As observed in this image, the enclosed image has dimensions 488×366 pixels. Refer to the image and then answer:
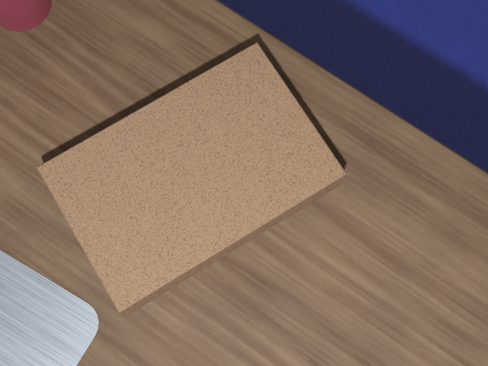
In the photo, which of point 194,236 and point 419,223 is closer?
point 194,236

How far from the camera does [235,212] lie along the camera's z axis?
1.558 feet

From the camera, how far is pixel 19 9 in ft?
1.66

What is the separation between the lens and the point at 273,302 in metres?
0.49

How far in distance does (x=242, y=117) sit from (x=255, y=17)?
793mm

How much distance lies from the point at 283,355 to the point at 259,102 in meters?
0.17

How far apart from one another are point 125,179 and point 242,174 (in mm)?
77

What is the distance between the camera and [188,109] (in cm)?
49.4

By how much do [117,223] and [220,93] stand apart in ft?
0.37

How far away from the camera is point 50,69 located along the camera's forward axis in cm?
53.3

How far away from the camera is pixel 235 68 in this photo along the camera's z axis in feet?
1.65

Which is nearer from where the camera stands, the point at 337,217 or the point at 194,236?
the point at 194,236

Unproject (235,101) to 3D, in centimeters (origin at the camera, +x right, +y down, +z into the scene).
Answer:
(-0.6, -5.5, 49.5)

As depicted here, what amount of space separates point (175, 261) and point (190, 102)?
0.11m

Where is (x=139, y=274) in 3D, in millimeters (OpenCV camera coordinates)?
(-67, 58, 464)

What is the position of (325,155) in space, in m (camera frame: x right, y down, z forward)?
(0.055, -0.019, 0.485)

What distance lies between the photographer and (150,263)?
0.47 meters

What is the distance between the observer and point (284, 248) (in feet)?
1.64

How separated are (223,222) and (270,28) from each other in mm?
823

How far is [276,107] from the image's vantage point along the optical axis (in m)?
0.49
